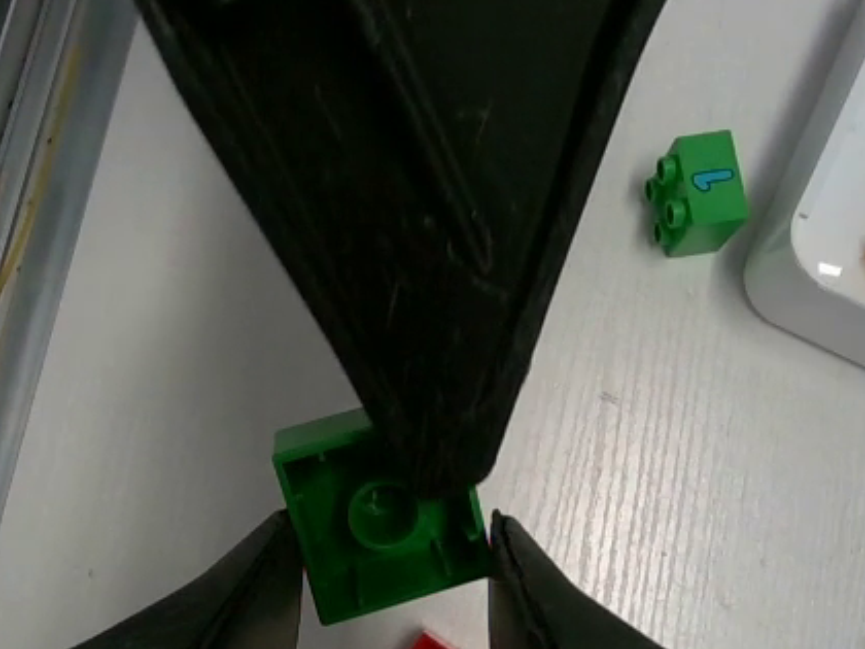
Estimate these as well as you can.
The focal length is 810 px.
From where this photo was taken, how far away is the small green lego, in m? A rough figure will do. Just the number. 0.27
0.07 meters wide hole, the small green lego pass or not Yes
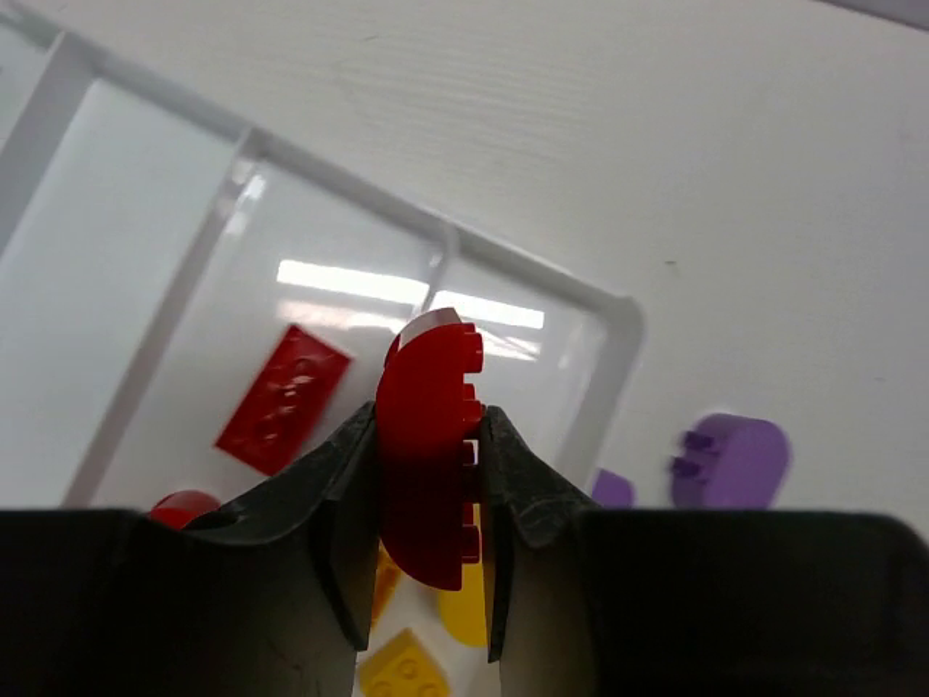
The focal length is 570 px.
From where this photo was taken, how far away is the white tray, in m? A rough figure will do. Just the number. 0.29
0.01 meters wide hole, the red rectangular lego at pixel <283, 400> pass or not No
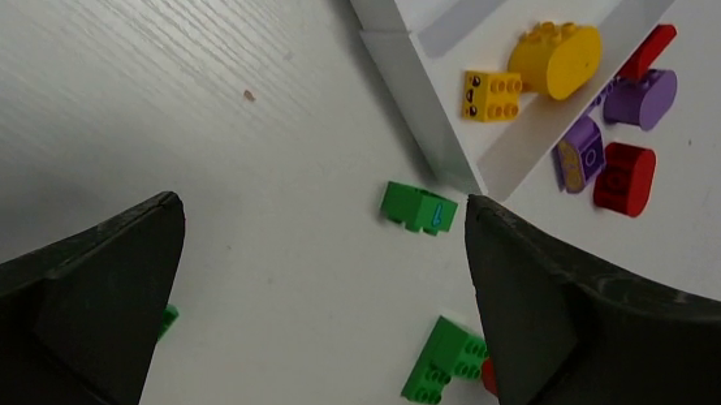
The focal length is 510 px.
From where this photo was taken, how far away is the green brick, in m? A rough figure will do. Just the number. 0.29
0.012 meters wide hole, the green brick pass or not No
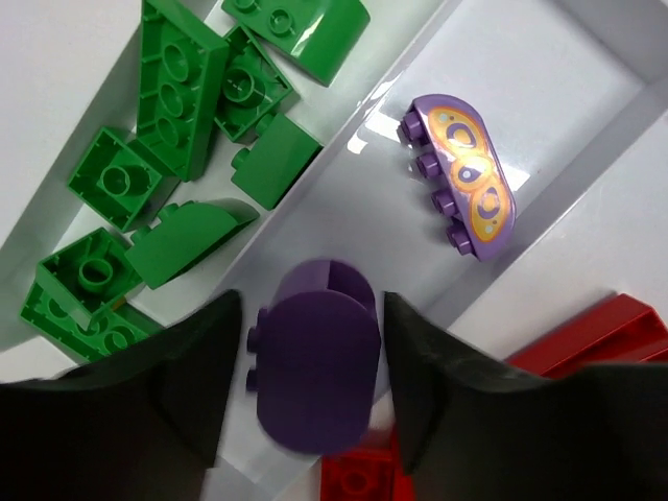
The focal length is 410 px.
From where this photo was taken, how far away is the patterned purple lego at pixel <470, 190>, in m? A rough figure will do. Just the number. 0.15
